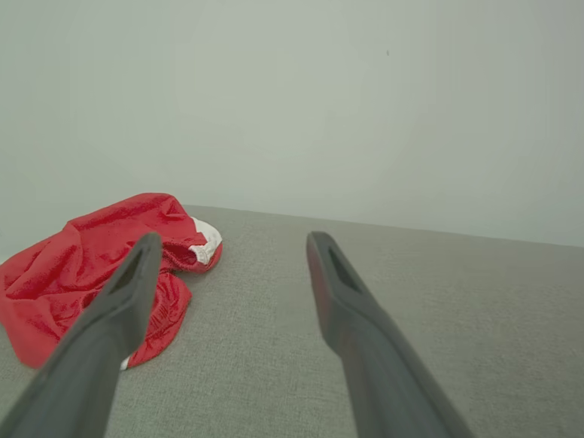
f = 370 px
| distance camera to the spot at pixel x=573, y=259 | 507 millimeters |
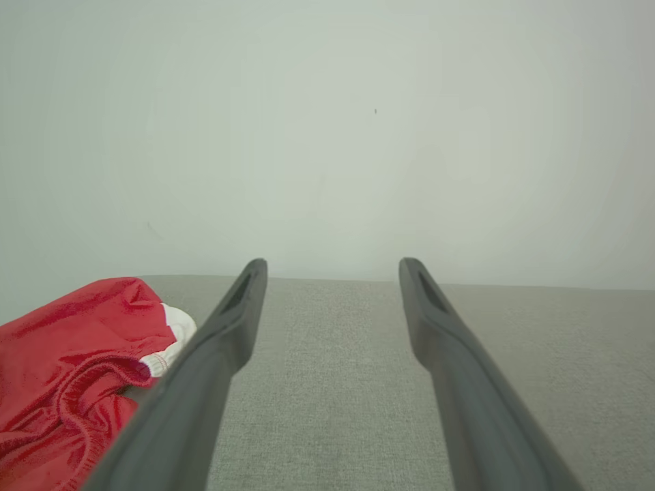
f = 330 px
| distance camera to the spot at pixel x=228, y=274 | 659 millimeters |
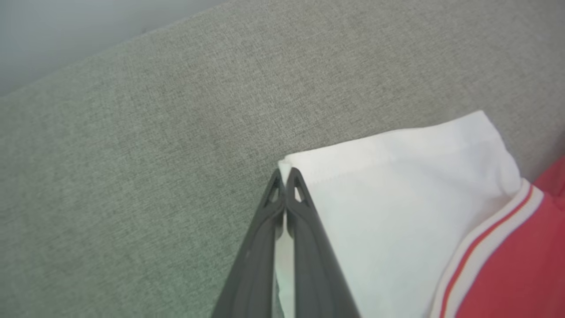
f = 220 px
| distance camera to the spot at pixel x=79, y=132 | 113 millimeters |
